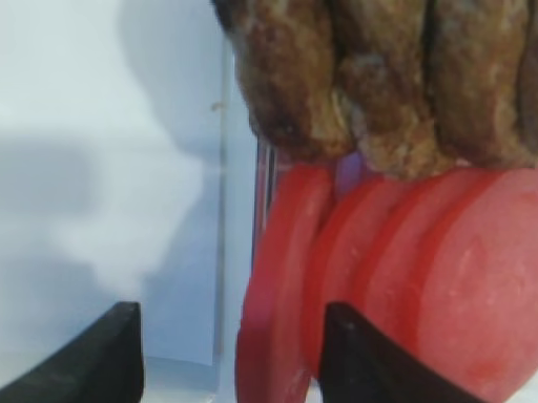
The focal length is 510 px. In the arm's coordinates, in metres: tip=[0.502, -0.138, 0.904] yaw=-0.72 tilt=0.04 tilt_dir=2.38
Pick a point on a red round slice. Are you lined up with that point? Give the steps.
Red round slice: pixel (343, 244)
Spot straight below the gripper: (234, 377)
Error right in the image ~ 0.030 m
Error up in the image ~ 0.021 m
Image right, in the arm's axes = (cos(yaw), sin(yaw)) = (cos(-0.72), sin(-0.72)) = (0.752, -0.659)
Image up, in the arm's axes = (-sin(yaw), cos(yaw)) = (0.659, 0.752)
Move = error right * image right + error up * image up = 0.030 * (0.752, -0.659) + 0.021 * (0.659, 0.752) = (0.036, -0.004) m
New position = tip + move = (0.502, -0.138) + (0.036, -0.004) = (0.538, -0.142) m
Distance to move = sqrt(0.036**2 + (-0.004)**2) = 0.036 m
Lined up (within 0.02 m)? 0.036 >= 0.02, so no
